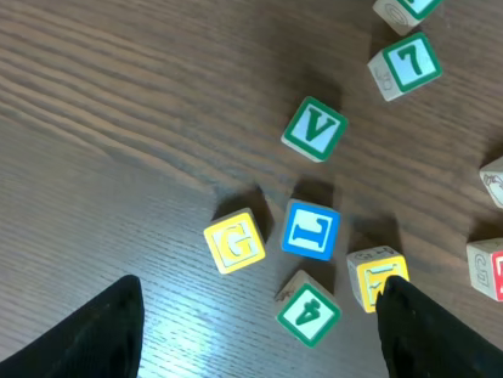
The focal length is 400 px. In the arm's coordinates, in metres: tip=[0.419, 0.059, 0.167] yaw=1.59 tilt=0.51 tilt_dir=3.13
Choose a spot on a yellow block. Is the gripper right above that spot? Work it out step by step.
Yellow block: at (232, 236)
Spot straight below the gripper: (252, 227)
Gap right in the image ~ -0.012 m
Gap up in the image ~ -0.006 m
Image right, in the arm's axes = (cos(yaw), sin(yaw)) = (cos(1.59), sin(1.59)) = (-0.019, 1.000)
Image up, in the arm's axes = (-sin(yaw), cos(yaw)) = (-1.000, -0.019)
Move = gap right * image right + gap up * image up = -0.012 * (-0.019, 1.000) + (-0.006) * (-1.000, -0.019) = (0.006, -0.012) m
Target = tip + move = (0.419, 0.059) + (0.006, -0.012) = (0.425, 0.047) m
Distance to move = sqrt(0.006**2 + (-0.012)**2) = 0.013 m
Lined up (within 0.02 m)? 0.013 < 0.02, so yes
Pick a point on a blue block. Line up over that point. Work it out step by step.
Blue block: at (310, 231)
Spot straight below the gripper: (252, 227)
Gap right in the image ~ 0.035 m
Gap up in the image ~ -0.003 m
Image right, in the arm's axes = (cos(yaw), sin(yaw)) = (cos(1.59), sin(1.59)) = (-0.019, 1.000)
Image up, in the arm's axes = (-sin(yaw), cos(yaw)) = (-1.000, -0.019)
Move = gap right * image right + gap up * image up = 0.035 * (-0.019, 1.000) + (-0.003) * (-1.000, -0.019) = (0.002, 0.035) m
Target = tip + move = (0.419, 0.059) + (0.002, 0.035) = (0.421, 0.094) m
Distance to move = sqrt(0.002**2 + 0.035**2) = 0.035 m
Lined up before the move (within 0.02 m)? 0.035 >= 0.02, so no
